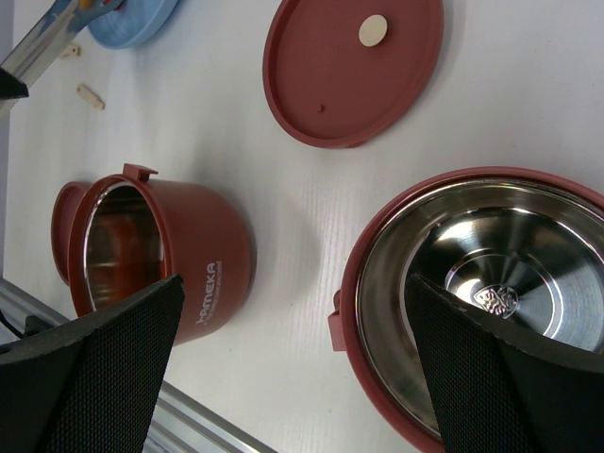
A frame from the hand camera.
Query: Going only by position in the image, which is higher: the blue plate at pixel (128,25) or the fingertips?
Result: The blue plate at pixel (128,25)
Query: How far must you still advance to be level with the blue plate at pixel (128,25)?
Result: Approximately 14.8 inches
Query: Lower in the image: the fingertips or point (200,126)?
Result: The fingertips
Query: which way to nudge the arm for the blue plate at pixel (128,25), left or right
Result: Left
